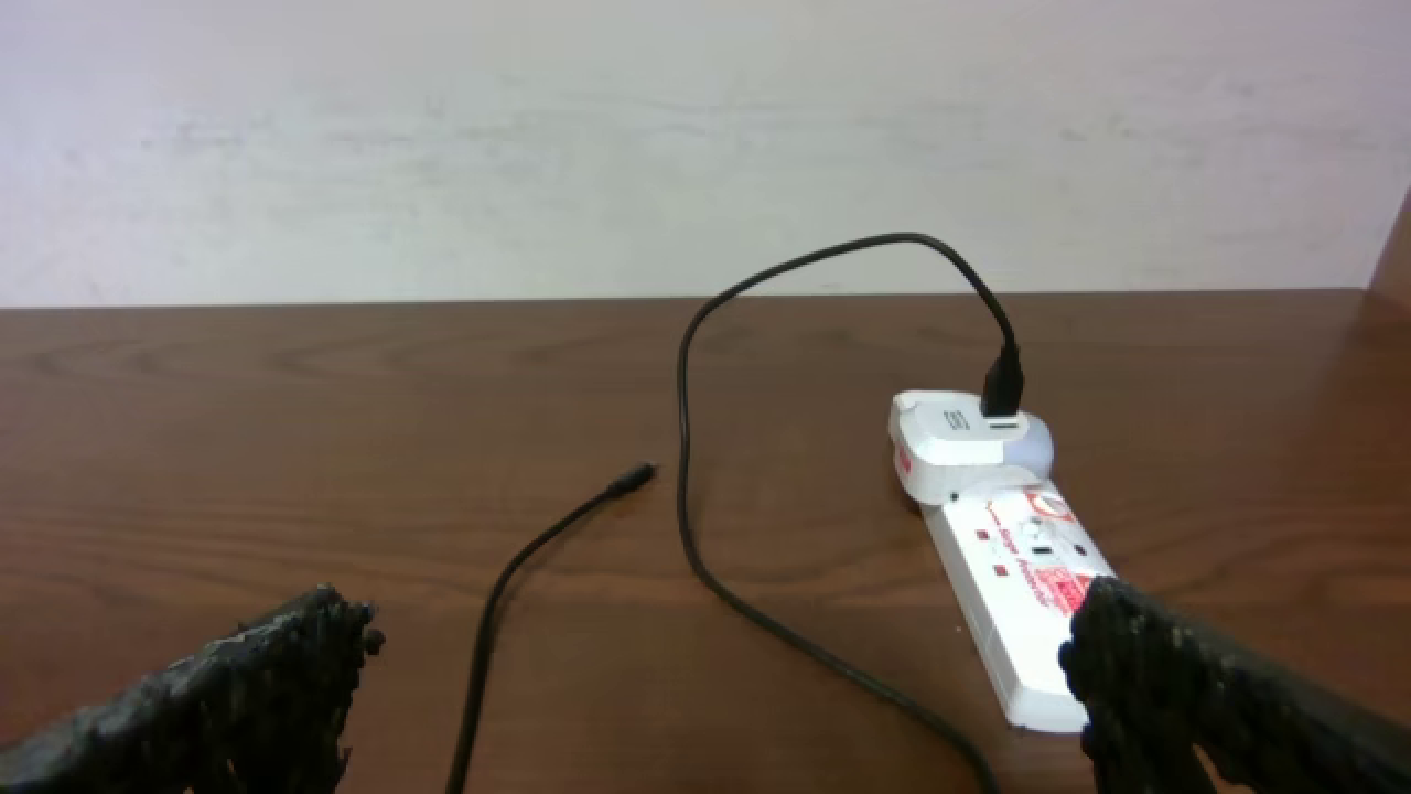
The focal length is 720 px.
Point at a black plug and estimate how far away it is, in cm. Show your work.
Location: (1002, 395)
Endpoints: (998, 415), (1010, 345)
Span in the image = √((1010 − 998)² + (415 − 345)²) = 71 px
True span ≈ 3.5 cm
Distance = focal length × true span ÷ span in the image = 720 × 3.5 ÷ 71 = 35.5 cm
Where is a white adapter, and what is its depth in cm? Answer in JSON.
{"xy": [973, 459], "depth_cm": 33.0}
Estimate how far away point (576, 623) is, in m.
0.319
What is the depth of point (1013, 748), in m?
0.259
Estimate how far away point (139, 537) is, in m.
0.379
